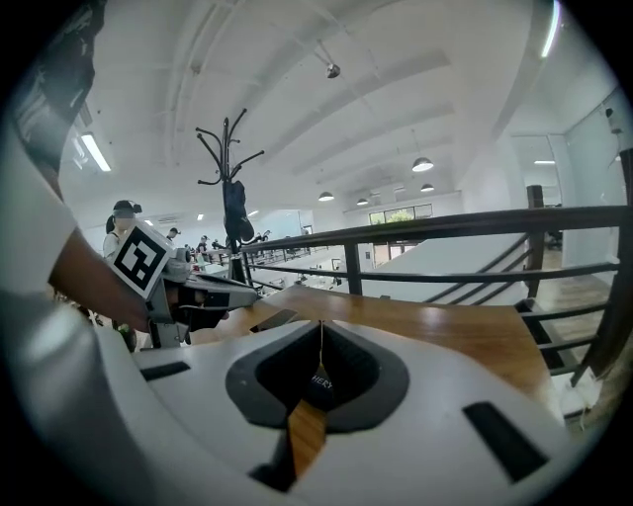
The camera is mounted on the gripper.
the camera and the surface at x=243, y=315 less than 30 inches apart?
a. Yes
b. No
a
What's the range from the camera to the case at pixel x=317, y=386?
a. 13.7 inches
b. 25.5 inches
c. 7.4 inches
c
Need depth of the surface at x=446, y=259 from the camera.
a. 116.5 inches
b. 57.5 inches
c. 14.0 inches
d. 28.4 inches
b
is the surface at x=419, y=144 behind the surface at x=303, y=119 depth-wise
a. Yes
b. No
a
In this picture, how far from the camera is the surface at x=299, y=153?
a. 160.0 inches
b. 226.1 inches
a
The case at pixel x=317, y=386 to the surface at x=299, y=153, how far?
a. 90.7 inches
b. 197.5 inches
b
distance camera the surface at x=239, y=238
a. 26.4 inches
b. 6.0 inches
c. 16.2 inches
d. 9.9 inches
a
